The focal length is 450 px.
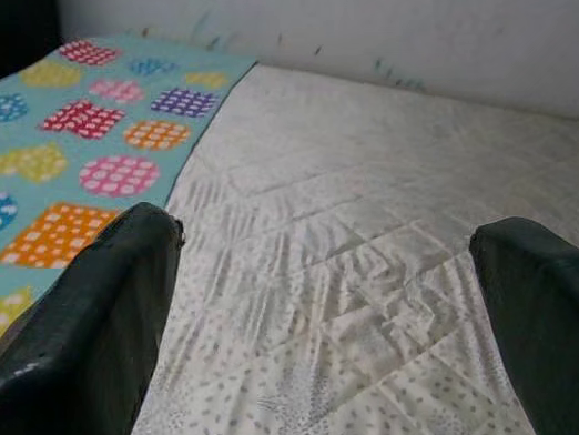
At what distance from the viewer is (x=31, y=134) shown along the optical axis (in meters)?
0.814

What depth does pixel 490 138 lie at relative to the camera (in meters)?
1.085

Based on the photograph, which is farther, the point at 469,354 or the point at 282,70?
the point at 282,70

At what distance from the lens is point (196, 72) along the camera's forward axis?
1.157 meters

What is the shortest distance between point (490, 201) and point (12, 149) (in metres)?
0.847

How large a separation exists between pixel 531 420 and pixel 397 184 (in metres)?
0.783

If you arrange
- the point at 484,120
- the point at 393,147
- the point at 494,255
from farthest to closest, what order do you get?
the point at 484,120 → the point at 393,147 → the point at 494,255

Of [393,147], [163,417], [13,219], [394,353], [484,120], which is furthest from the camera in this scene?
[484,120]

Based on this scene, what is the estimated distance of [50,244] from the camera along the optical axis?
59.8cm

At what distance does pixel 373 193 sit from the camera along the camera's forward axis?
2.644 feet

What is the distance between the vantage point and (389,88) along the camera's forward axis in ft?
4.208

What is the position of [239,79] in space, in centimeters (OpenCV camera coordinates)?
(-13.1, -35.7, 117.2)

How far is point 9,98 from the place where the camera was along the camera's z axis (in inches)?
35.79

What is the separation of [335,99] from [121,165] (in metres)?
0.599

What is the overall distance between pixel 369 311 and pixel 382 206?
9.86 inches

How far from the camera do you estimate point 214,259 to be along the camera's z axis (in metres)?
0.617

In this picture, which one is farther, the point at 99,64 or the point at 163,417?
the point at 99,64

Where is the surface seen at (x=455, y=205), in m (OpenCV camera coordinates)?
(0.296, -0.021, 0.809)

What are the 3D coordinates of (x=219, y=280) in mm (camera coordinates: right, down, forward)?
(-90, 80, 584)

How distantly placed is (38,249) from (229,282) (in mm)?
250

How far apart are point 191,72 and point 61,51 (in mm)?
321

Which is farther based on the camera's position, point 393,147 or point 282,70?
point 282,70

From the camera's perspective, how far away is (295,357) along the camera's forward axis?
1.643ft
